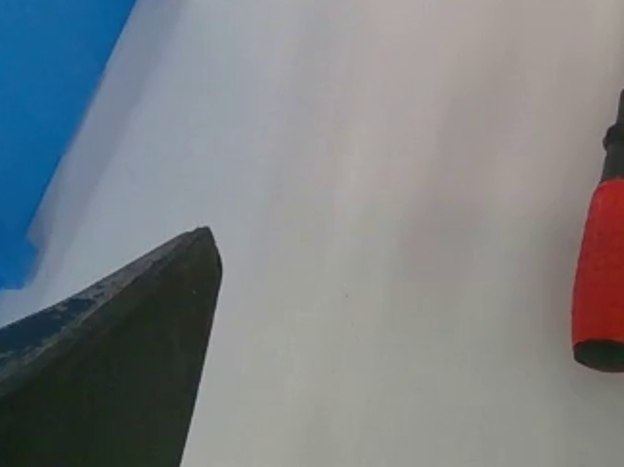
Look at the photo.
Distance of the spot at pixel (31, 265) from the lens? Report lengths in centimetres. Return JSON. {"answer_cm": 30.1}
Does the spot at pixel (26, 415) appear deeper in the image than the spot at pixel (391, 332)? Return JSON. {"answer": false}
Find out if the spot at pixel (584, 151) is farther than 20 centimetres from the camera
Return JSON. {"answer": true}
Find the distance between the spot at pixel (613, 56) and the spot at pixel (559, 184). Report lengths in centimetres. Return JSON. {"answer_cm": 5.8}
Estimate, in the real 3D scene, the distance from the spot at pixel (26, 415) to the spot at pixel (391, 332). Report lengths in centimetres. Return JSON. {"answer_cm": 17.4}
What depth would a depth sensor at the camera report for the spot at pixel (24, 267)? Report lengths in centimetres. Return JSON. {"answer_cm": 29.7}
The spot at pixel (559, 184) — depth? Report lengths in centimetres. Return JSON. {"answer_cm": 26.6}
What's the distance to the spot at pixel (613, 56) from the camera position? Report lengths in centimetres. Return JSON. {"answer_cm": 28.5}
